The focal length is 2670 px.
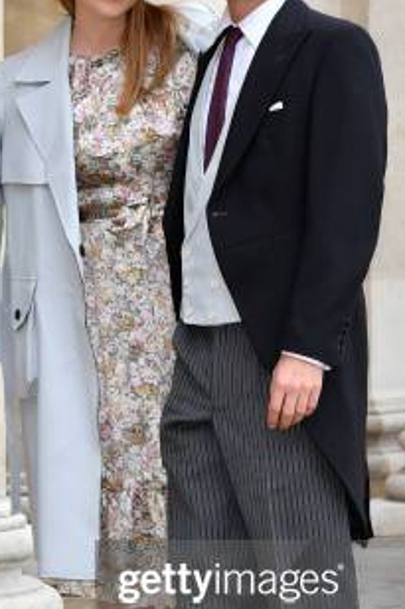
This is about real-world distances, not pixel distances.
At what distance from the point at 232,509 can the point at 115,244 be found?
2.37ft

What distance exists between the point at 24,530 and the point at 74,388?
1.75 meters

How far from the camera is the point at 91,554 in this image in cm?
625

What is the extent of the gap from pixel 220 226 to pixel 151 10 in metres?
0.75

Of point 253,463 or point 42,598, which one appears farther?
point 42,598

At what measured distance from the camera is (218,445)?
19.8ft

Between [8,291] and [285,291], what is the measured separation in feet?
2.94

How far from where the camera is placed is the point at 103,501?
6389 mm

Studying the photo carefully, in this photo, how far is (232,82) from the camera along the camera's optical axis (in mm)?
6096

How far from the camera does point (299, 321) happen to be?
5.76 meters

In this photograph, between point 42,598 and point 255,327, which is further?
point 42,598

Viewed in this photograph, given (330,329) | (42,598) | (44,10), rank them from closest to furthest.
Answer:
(330,329) < (42,598) < (44,10)

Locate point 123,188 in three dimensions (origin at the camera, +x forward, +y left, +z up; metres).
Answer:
(6.34, 0.19, 0.27)

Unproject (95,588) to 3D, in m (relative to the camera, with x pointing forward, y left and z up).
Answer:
(6.28, 0.25, -0.67)

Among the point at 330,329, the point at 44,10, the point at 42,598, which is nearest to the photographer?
the point at 330,329

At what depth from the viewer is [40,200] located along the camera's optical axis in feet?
20.8

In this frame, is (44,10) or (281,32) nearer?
(281,32)

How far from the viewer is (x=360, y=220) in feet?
19.0

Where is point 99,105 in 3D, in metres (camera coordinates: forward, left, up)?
(6.36, 0.24, 0.47)

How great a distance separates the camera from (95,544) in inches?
247

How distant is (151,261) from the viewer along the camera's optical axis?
632cm

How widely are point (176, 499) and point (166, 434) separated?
151mm

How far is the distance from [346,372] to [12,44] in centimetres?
636
